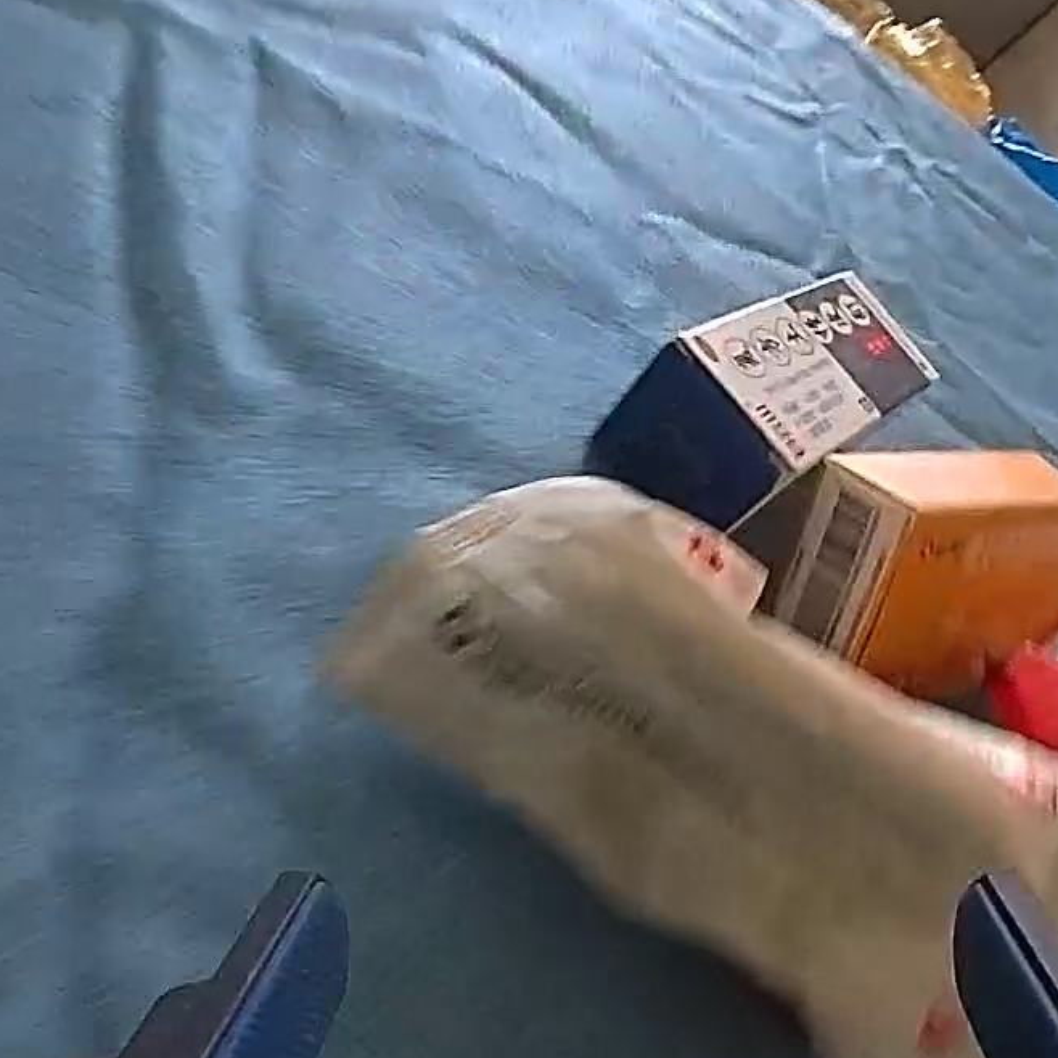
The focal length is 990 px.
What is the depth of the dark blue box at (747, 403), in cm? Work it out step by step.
Actual span ≈ 3.4 cm
Edge pixels: (692, 329), (800, 475)
Span in the image = sqrt((800 - 692)^2 + (475 - 329)^2) = 182 px
Depth = focal length * actual span / span in the image = 990 * 3.4 / 182 = 18.5 cm
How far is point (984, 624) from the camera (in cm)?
20.4
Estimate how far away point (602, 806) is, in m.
0.139
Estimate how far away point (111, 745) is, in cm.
12.4
